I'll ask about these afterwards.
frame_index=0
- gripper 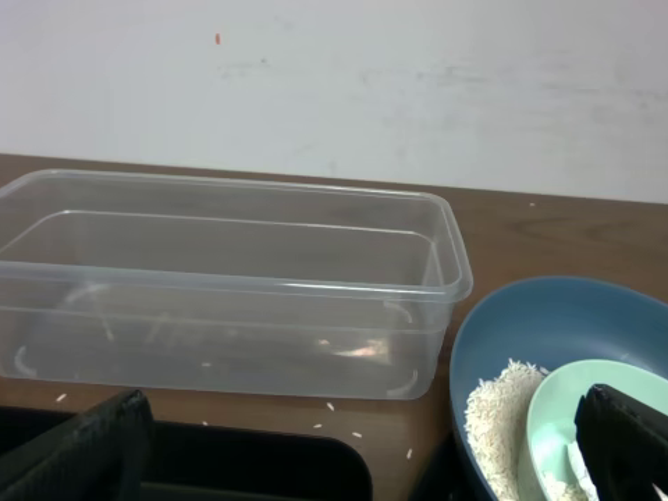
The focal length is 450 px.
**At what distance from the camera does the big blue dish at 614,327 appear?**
29.4 centimetres

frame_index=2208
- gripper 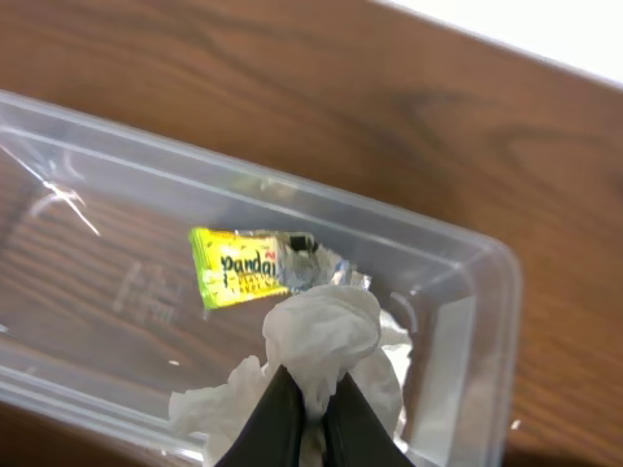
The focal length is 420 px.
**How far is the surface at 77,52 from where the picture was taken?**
34.4 centimetres

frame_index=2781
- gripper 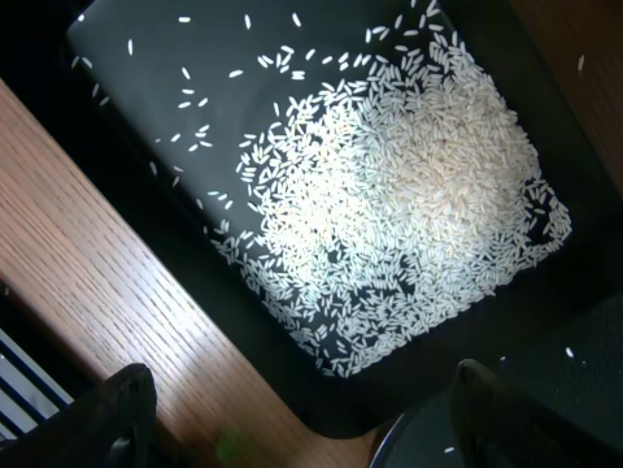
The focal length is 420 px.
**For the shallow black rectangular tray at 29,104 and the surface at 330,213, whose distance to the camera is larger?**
The surface at 330,213

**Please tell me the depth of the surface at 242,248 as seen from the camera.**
24.0 centimetres

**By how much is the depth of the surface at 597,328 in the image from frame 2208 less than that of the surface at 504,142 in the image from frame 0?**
26.1 centimetres

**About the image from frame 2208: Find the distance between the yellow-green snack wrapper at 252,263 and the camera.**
27.4 centimetres

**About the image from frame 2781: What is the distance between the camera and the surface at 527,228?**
23.0 centimetres

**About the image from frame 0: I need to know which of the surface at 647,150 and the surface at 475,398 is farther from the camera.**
The surface at 647,150

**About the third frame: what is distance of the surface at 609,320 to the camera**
24.3 centimetres

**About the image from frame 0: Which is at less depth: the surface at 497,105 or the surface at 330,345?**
The surface at 330,345

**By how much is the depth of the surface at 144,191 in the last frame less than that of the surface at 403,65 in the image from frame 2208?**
14.4 centimetres

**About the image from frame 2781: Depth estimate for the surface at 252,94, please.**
21.6 centimetres

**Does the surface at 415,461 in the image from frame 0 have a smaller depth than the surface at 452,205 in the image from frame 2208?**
Yes

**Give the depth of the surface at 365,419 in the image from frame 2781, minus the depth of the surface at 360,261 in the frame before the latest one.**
-5.6 centimetres

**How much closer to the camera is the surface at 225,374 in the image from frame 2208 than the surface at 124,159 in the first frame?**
36.3 centimetres

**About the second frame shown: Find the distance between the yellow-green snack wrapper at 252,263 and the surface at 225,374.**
7.2 centimetres

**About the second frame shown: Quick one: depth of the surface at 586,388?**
29.0 centimetres

